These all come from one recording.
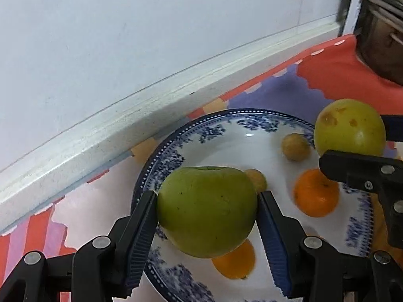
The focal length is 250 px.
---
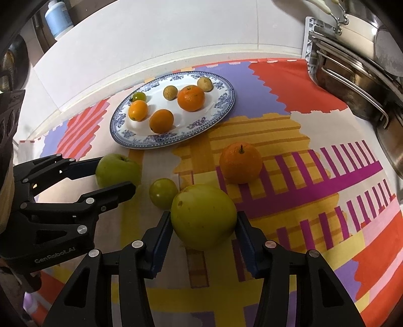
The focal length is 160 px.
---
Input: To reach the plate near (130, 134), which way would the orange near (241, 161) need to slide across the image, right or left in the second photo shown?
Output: left
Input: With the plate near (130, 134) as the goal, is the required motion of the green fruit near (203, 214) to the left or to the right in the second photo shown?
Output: left
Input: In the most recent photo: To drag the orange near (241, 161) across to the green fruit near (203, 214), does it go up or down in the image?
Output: down
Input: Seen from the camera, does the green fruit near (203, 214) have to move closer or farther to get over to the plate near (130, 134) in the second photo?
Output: farther
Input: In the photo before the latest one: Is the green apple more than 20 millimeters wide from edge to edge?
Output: yes
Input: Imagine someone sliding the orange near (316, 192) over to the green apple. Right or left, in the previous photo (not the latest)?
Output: left
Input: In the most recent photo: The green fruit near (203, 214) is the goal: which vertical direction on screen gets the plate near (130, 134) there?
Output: down
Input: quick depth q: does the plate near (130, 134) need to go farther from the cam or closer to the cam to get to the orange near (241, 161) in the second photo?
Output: closer
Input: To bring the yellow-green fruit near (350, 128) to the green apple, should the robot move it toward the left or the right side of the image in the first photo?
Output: left
